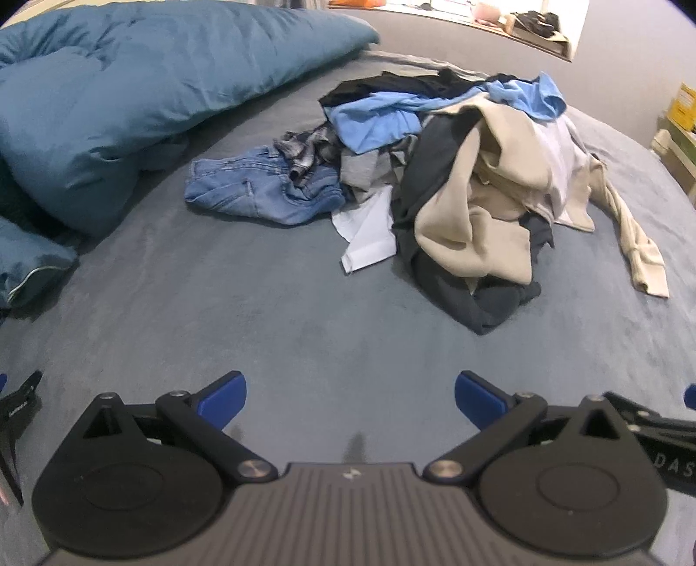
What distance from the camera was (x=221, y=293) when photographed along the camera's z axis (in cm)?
35.5

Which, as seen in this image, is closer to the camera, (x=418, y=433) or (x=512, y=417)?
(x=512, y=417)

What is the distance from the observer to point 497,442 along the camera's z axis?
0.066 meters

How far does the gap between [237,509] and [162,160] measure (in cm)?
62.1

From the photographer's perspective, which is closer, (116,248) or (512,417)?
(512,417)

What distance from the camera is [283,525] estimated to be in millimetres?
43

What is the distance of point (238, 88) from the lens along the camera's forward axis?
0.497 m

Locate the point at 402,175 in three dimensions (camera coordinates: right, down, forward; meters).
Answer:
(0.059, -0.161, 0.426)

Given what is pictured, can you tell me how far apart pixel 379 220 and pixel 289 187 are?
0.130 metres

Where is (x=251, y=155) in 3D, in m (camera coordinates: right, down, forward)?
(-0.169, -0.214, 0.458)

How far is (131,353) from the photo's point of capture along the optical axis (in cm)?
30.1

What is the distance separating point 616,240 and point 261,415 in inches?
24.97

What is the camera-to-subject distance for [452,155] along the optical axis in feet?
1.161

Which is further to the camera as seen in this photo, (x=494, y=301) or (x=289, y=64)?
(x=289, y=64)

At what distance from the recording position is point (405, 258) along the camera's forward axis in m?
0.388

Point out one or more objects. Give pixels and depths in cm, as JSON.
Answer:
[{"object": "bed", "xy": [261, 305], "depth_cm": 35.1}]

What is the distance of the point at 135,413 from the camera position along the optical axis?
0.251 feet

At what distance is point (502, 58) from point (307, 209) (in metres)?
1.746
